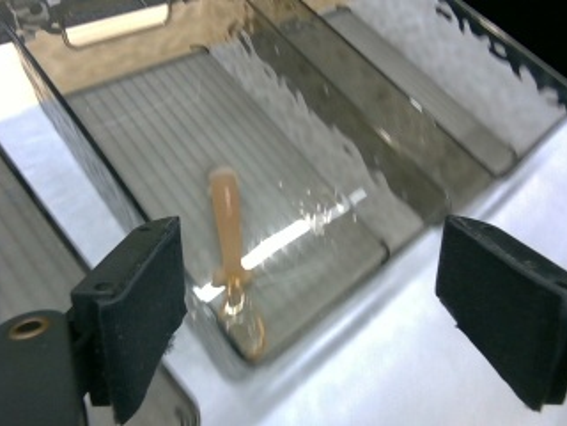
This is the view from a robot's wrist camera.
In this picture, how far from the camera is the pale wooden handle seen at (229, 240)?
Approximately 25.1 centimetres.
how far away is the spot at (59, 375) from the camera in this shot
Approximately 5.3 centimetres.
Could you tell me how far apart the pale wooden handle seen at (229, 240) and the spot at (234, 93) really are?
Approximately 14.8 centimetres.
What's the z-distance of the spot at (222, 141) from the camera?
Approximately 30.6 centimetres.
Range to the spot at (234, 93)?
Approximately 33.4 centimetres.
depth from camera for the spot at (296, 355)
Approximately 23.8 centimetres.
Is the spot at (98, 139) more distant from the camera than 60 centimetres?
No.
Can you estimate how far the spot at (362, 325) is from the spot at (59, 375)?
Approximately 22.7 centimetres.
